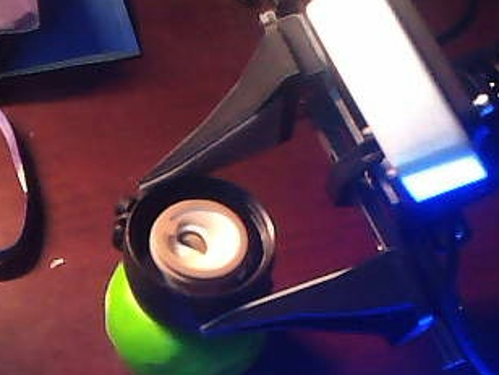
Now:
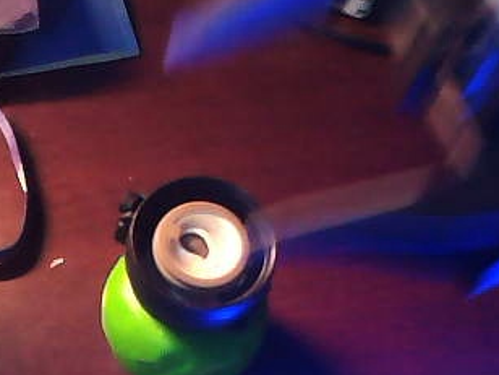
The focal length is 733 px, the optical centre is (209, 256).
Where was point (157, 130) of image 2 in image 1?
[158, 130]
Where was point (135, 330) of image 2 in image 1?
[136, 330]
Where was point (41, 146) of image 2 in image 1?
[41, 146]
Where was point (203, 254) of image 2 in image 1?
[201, 249]
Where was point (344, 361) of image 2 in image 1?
[345, 361]
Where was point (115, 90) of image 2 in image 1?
[116, 90]
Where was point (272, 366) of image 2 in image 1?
[274, 366]
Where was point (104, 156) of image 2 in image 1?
[104, 156]
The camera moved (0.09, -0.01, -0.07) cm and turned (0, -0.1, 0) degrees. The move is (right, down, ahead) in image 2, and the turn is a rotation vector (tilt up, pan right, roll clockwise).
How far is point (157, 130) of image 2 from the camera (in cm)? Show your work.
Same point in image 1: (158, 130)
Lens distortion: small
Corrected for the turn = (158, 130) rotated by (0, 0.1, 0) degrees = (159, 130)
Shift in x = 159 - 157 = 2 px, too small to triangulate
Depth by eye ≈ 47.2 cm
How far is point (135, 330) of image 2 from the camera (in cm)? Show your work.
Same point in image 1: (136, 330)
Lens distortion: small
Corrected for the turn = (136, 330) rotated by (0, 0.1, 0) degrees = (137, 330)
Shift in x = 137 - 135 = 2 px, too small to triangulate
Depth by eye ≈ 33.3 cm
